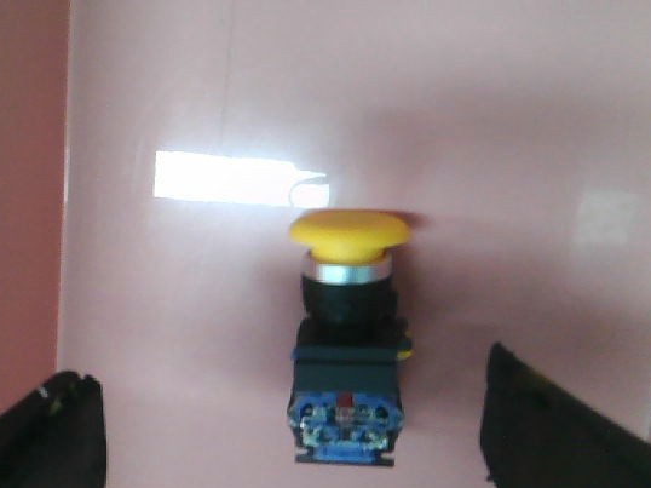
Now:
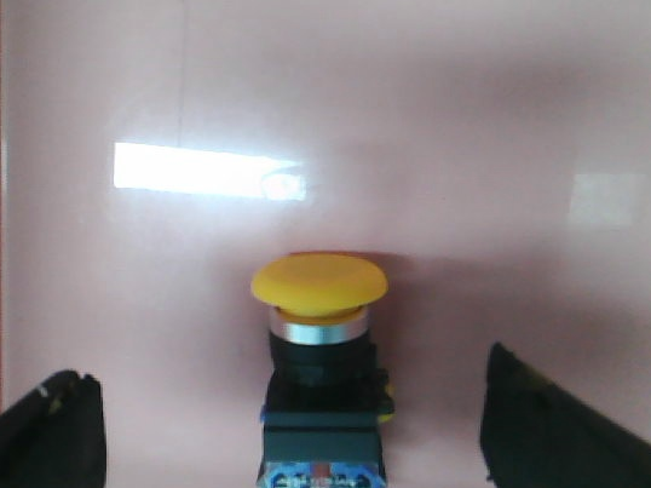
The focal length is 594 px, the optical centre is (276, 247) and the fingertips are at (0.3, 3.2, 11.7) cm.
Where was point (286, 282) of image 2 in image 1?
[317, 227]
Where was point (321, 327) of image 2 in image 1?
[348, 268]
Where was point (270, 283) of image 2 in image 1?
[303, 230]
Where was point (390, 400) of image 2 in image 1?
[408, 340]
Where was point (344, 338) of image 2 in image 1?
[369, 279]
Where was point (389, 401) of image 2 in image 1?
[407, 340]
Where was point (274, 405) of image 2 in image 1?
[304, 341]
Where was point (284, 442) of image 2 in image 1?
[313, 374]
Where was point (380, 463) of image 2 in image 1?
[398, 395]
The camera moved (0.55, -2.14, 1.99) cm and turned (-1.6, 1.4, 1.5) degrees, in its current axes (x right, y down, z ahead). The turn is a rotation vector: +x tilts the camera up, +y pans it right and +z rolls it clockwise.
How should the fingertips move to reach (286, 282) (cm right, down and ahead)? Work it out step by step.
In image 1: (317, 227)
Lens distortion: small
With the camera's turn undone = (317, 227) rotated by (1.6, -1.4, -1.5) degrees = (302, 210)
Disparity in y = 210 - 282 = -72 px
Pixels from centre = 210 - 247 = -37 px
Depth = (focal length * move down - pixels from centre * move ahead) / disparity = (594 * (-2.14) - (-37) * 1.99) / (-72) = (-1271.16 - (-73.63)) / (-72) = -1197.53 / (-72) = 16.6 cm
Right of the camera = (x - centre x) * depth / focal length = (286 - 276) * 16.6 / 594 = 0.3 cm
Down from the camera = (y - centre y) * depth / focal length = (282 - 247) * 16.6 / 594 = 1.0 cm
From the fingertips = (right, down, depth) - fingertips = (0.3, 1.0, 16.6) - (0.3, 3.2, 11.7) = (0.0, -2.2, 4.9) cm
Between the fingers? no
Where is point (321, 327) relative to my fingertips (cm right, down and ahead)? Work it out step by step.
In image 1: (348, 268)
Lens distortion: small
With the camera's turn undone = (348, 268) rotated by (1.6, -1.4, -1.5) degrees = (334, 250)
Disparity in y = 250 - 327 = -77 px
Pixels from centre = 250 - 247 = 3 px
Depth = (focal length * move down - pixels from centre * move ahead) / disparity = (594 * (-2.14) - 3 * 1.99) / (-77) = (-1271.16 - 5.97) / (-77) = -1277.13 / (-77) = 16.6 cm
Right of the camera = (x - centre x) * depth / focal length = (321 - 276) * 16.6 / 594 = 1.3 cm
Down from the camera = (y - centre y) * depth / focal length = (327 - 247) * 16.6 / 594 = 2.2 cm
From the fingertips = (right, down, depth) - fingertips = (1.3, 2.2, 16.6) - (0.3, 3.2, 11.7) = (1.0, -1.0, 4.9) cm
Between the fingers? no
